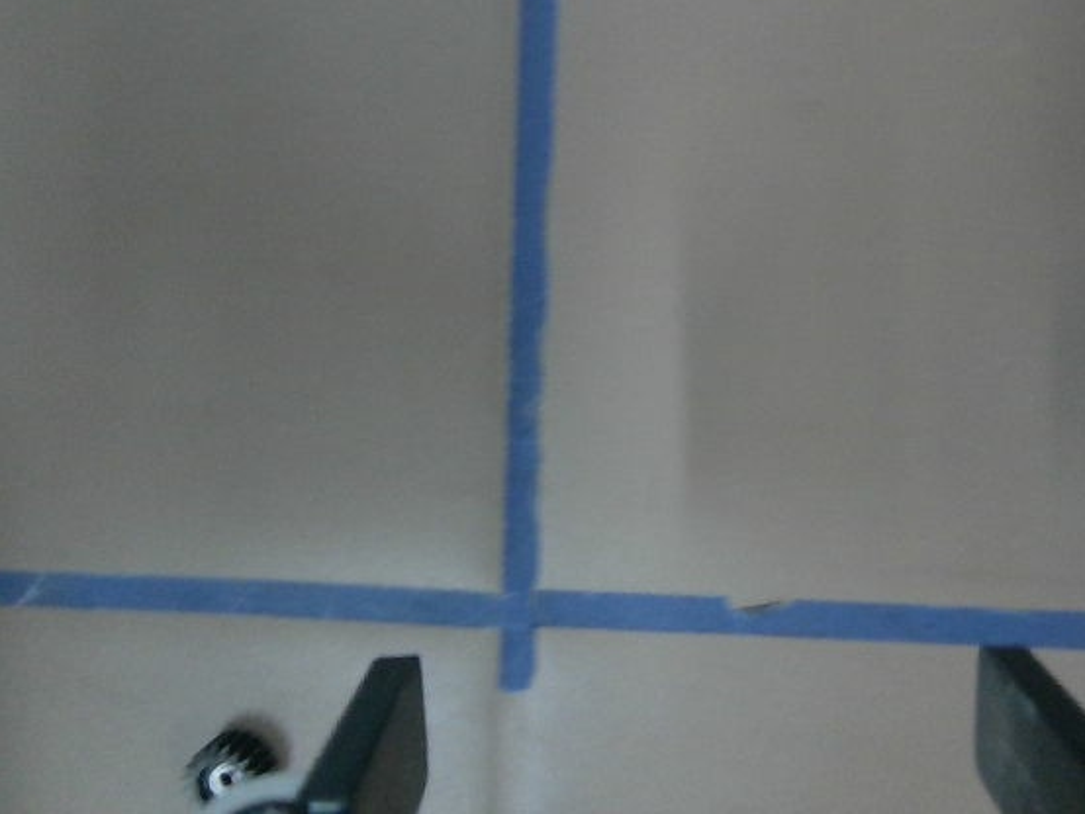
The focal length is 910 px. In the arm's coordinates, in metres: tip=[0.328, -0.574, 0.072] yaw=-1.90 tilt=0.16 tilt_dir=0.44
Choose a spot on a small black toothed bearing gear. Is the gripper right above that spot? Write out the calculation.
Small black toothed bearing gear: pixel (234, 756)
Where the gripper would land: (706, 575)
Error right in the image ~ -0.130 m
Error up in the image ~ -0.052 m
Image right, in the arm's axes = (cos(yaw), sin(yaw)) = (cos(-1.90), sin(-1.90)) = (-0.323, -0.946)
Image up, in the arm's axes = (-sin(yaw), cos(yaw)) = (0.946, -0.323)
Move = error right * image right + error up * image up = -0.130 * (-0.323, -0.946) + (-0.052) * (0.946, -0.323) = (-0.007, 0.140) m
Goal = tip + move = (0.328, -0.574) + (-0.007, 0.140) = (0.321, -0.434) m
Distance to move = sqrt((-0.007)**2 + 0.140**2) = 0.140 m
Lined up (within 0.02 m)? 0.140 >= 0.02, so no
